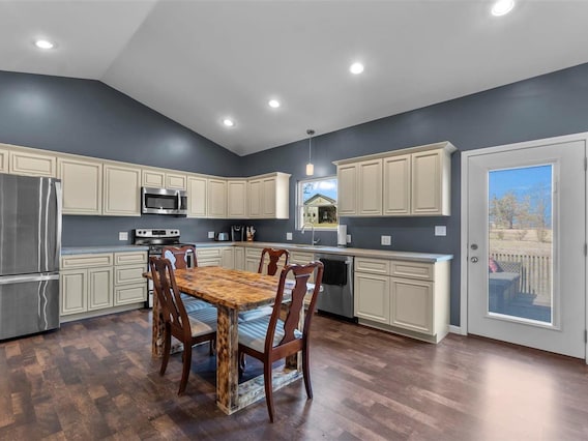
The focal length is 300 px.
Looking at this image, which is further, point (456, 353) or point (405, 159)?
point (405, 159)

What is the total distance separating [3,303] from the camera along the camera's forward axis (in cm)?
300

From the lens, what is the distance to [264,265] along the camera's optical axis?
4846mm

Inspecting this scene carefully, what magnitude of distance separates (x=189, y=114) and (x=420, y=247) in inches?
162

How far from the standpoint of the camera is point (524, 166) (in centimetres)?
318

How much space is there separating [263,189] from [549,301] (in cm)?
408

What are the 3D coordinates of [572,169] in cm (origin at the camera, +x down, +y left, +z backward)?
(-48, -259, -293)

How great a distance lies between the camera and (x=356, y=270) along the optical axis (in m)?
3.80

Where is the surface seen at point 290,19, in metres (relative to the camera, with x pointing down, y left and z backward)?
(-1.89, 0.04, -2.83)

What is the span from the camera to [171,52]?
11.7 feet

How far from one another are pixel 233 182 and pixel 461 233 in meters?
3.90

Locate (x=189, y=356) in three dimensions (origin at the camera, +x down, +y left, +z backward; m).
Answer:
(0.97, 0.75, -2.12)

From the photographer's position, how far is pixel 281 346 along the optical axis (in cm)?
202

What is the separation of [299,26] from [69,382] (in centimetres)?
366

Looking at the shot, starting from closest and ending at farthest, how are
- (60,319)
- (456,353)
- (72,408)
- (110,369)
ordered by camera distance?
(72,408) → (110,369) → (456,353) → (60,319)

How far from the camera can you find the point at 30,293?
317 cm

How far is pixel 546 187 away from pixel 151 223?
5189 mm

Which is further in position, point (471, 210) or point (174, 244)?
point (174, 244)

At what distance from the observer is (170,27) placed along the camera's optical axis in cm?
315

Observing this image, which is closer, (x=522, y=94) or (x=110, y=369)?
(x=110, y=369)

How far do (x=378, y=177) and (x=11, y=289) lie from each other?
4323mm

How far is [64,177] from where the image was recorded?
3784 millimetres

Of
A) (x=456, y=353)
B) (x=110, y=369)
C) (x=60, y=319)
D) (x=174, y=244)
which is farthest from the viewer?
(x=174, y=244)
